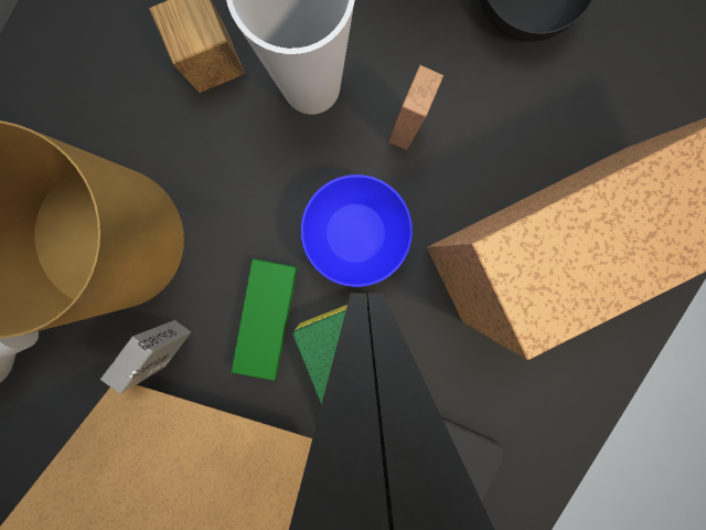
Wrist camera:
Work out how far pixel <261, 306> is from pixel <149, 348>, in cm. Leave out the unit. 8.2
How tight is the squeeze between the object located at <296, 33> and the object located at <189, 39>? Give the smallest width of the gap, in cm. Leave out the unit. 2.7
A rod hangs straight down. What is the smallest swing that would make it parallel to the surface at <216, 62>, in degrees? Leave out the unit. 0
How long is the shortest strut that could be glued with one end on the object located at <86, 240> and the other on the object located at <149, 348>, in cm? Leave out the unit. 2.7
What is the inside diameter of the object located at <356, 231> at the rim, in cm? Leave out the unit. 8.2
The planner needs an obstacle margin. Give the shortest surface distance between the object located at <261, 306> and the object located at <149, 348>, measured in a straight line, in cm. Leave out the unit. 4.4
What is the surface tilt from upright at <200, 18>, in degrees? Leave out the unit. 90
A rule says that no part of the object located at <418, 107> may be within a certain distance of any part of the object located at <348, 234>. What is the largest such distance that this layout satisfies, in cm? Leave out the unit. 4.2
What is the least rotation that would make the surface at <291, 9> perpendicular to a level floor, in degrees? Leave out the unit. 6
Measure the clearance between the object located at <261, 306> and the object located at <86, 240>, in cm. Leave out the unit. 6.4
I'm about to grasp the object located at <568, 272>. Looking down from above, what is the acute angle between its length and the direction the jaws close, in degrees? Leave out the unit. 26
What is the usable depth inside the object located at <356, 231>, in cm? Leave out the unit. 2.7
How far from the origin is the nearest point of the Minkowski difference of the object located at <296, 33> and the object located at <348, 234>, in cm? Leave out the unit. 6.2
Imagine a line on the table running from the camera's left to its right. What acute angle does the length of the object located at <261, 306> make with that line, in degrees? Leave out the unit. 79
